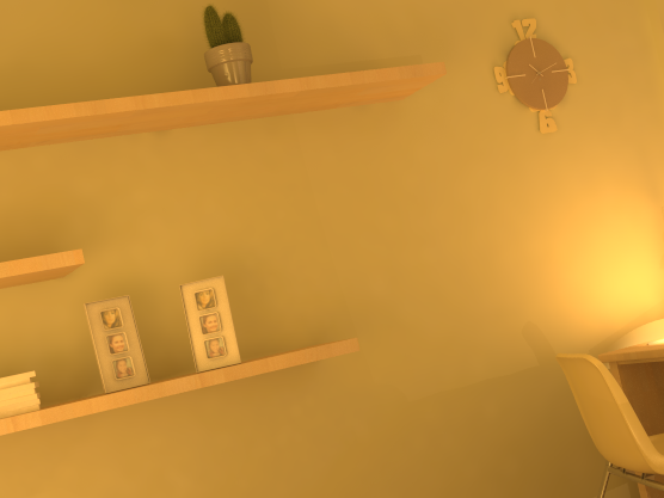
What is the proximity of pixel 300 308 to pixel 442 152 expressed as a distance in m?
0.79

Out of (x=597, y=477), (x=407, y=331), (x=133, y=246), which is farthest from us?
(x=597, y=477)

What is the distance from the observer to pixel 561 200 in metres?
3.93

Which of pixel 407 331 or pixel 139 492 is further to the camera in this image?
pixel 407 331

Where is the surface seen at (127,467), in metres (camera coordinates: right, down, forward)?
(-0.61, 0.65, 3.10)

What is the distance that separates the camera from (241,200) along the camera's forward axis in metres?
3.39

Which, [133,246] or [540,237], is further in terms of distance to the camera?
[540,237]

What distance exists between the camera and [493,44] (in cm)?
391

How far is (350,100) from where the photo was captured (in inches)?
139

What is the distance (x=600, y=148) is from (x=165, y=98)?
181cm

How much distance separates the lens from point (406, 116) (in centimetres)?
370

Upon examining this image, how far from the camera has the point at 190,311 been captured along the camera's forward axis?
10.1ft

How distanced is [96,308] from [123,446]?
1.43 feet

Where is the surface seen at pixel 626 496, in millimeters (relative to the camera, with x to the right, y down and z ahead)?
(1069, 899, 3853)

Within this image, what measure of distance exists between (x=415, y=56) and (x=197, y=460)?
159 centimetres

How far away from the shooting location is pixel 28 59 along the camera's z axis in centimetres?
317

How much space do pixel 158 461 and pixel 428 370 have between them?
98cm

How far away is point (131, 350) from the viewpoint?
300 centimetres

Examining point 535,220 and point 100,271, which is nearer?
point 100,271

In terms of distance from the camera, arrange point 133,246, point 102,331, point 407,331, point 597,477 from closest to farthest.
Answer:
point 102,331 < point 133,246 < point 407,331 < point 597,477

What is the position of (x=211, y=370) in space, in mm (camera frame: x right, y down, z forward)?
(-337, 342, 2949)

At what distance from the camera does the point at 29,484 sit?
9.77ft

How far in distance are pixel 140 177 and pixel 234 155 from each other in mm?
324
